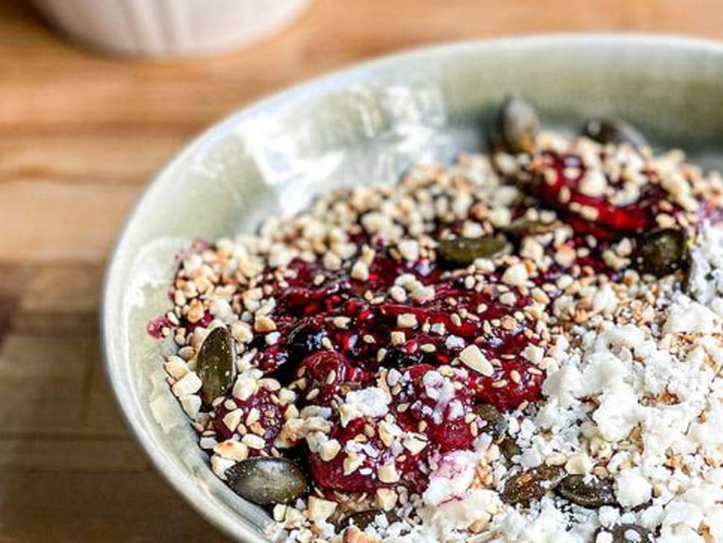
true width of the dark seed near (268,480) = 0.008 m
the dark seed near (268,480) end-to-end length = 0.014 m
camera-to-dark seed near (268,480) distance = 0.323 m
